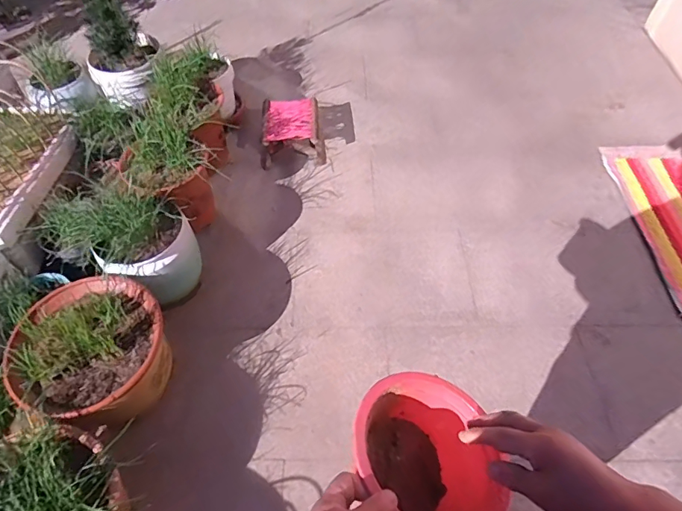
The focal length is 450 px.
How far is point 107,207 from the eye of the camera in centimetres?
127.9

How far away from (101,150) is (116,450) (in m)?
1.081

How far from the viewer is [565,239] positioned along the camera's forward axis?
1779 mm

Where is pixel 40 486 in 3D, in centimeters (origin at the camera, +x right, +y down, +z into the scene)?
(-61.4, 47.1, 89.1)

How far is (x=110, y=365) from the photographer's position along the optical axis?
1118 mm

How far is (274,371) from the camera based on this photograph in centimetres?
140.1

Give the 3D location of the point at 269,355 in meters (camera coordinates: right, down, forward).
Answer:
(-0.229, 0.320, 1.439)

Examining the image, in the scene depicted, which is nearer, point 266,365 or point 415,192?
point 266,365

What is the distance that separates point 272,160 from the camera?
1.963 m

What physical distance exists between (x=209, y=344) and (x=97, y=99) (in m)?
1.086

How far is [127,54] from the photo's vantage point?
1.836 meters

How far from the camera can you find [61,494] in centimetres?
89.6

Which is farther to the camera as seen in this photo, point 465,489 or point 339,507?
point 465,489

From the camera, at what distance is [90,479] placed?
948 mm

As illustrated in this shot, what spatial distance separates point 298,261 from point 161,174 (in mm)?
561

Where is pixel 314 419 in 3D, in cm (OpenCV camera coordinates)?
(-7.8, 47.9, 131.3)

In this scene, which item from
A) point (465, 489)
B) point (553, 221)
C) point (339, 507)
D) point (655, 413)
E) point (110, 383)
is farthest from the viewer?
point (553, 221)

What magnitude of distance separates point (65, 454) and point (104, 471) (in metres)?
0.118

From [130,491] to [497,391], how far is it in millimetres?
1062

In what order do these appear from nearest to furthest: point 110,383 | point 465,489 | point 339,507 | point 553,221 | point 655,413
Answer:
point 339,507 < point 465,489 < point 110,383 < point 655,413 < point 553,221

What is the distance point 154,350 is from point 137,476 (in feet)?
1.119

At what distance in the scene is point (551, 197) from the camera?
1867mm

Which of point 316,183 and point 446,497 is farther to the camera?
point 316,183
